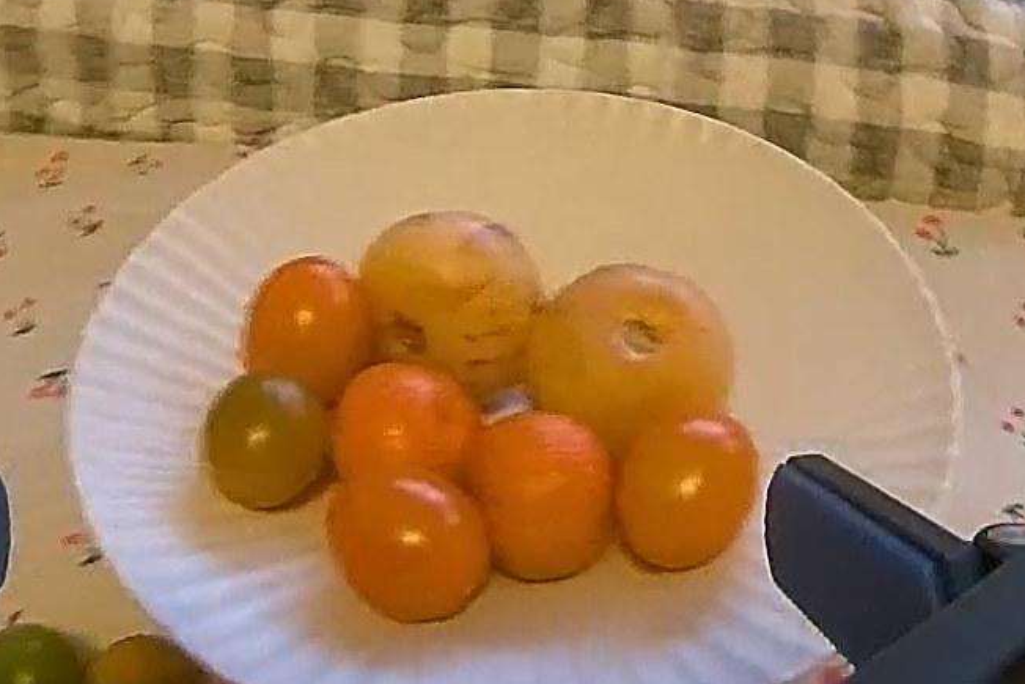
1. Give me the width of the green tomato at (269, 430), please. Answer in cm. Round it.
3 cm
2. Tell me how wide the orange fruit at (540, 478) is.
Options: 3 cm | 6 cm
3 cm
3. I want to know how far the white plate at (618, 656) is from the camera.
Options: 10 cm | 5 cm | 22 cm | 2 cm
22 cm
